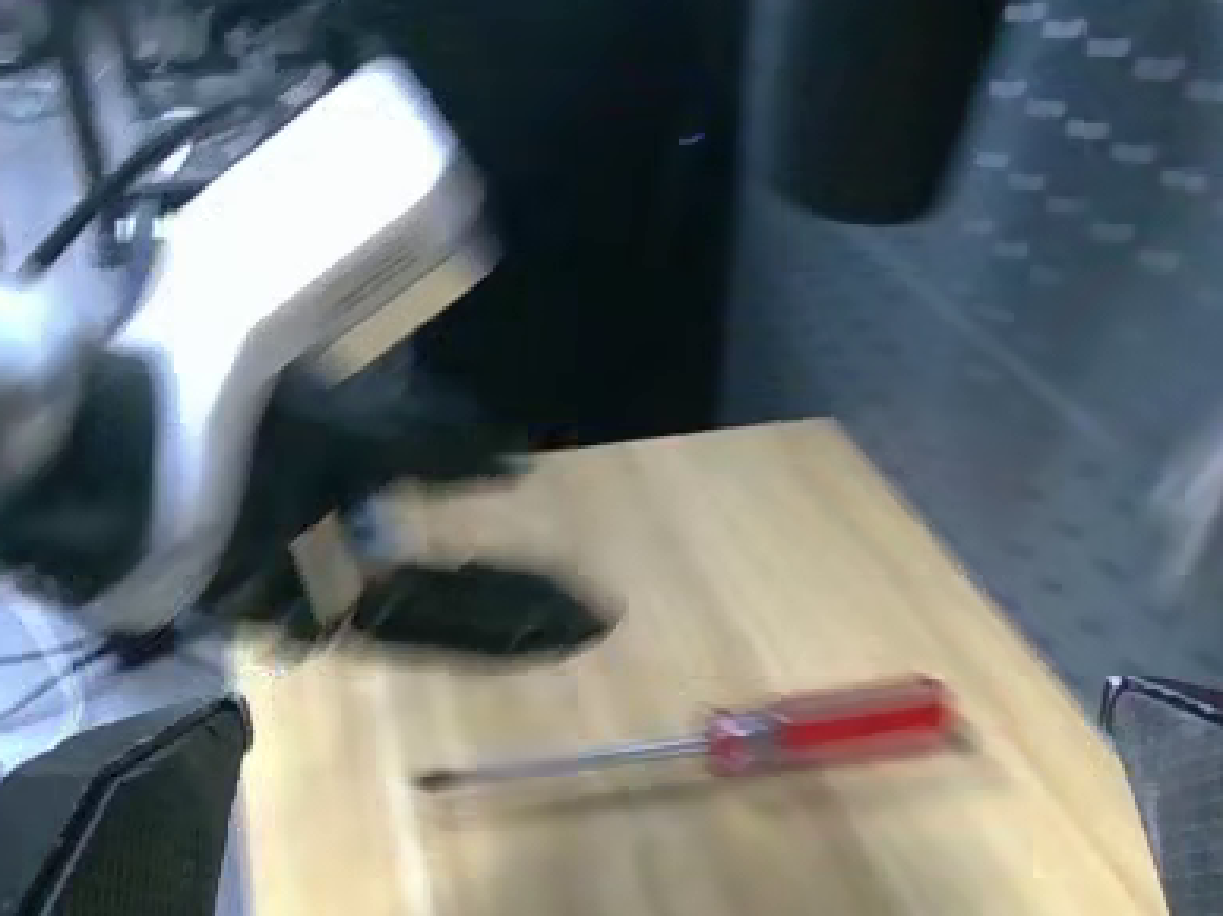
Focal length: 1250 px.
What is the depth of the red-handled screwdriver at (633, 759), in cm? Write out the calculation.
Real size ≈ 17.2 cm
Edge pixels: (426, 792), (951, 710)
Size in pixels = √((951 − 426)² + (792 − 710)²) = 531 px
Distance from the camera = focal length × real size / size in pixels = 1250 × 17.2 / 531 = 40.5 cm
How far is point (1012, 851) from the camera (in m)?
0.37
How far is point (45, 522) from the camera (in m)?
0.22
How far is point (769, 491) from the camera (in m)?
0.55
